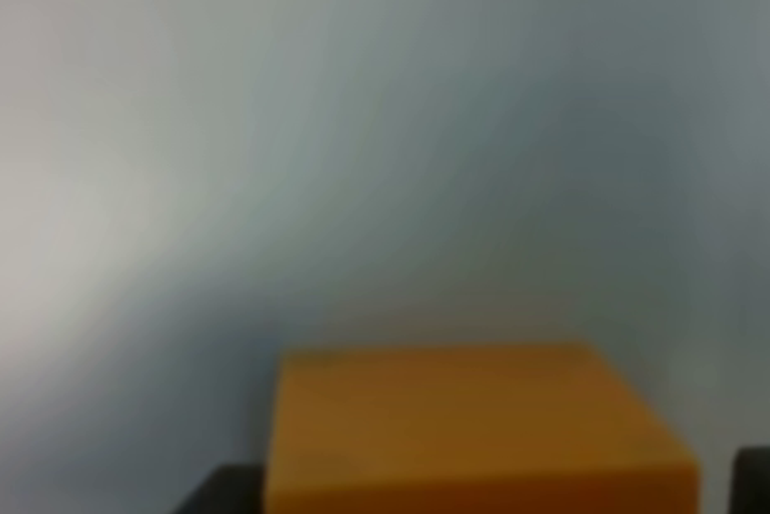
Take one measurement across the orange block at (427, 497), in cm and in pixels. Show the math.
Physical size ≈ 4.1 cm
Edges: (267, 497), (696, 497)
Apparent size = 696 − 267 = 429 px
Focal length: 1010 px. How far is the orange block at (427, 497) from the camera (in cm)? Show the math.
Depth = focal length × physical size ÷ apparent size = 1010 × 4.1 ÷ 429 = 9.7 cm
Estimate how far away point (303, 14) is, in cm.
12.3
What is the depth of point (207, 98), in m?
0.123
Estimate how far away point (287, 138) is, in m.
0.125
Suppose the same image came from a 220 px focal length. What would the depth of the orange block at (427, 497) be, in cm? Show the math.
Depth = focal length × physical size ÷ apparent size = 220 × 4.1 ÷ 429 = 2.1 cm
